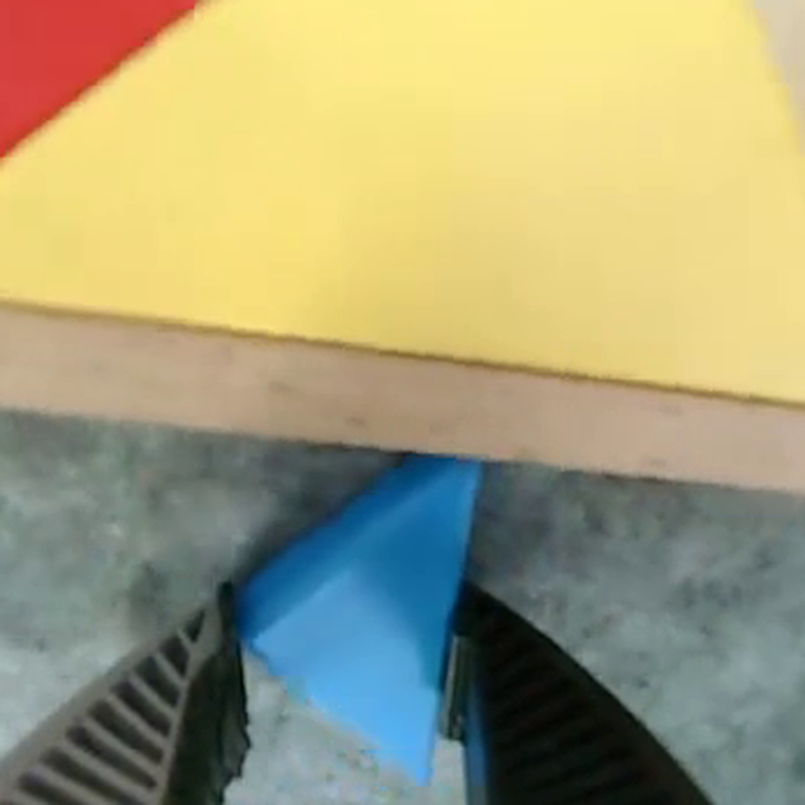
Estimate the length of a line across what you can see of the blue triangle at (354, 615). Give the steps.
Physical span: about 2.5 cm
Edges: (235, 606), (457, 623)
Span in pixels = sqrt((457 - 235)^2 + (623 - 606)^2) = 223 px
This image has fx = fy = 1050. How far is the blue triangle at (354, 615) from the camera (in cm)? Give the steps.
Depth = focal length * physical span / span in pixels = 1050 * 2.5 / 223 = 11.8 cm
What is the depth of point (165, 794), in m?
0.095
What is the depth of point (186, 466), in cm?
11.0
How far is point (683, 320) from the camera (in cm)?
9.9
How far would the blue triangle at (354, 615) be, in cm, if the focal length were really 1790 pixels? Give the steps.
Depth = focal length * physical span / span in pixels = 1790 * 2.5 / 223 = 20.1 cm
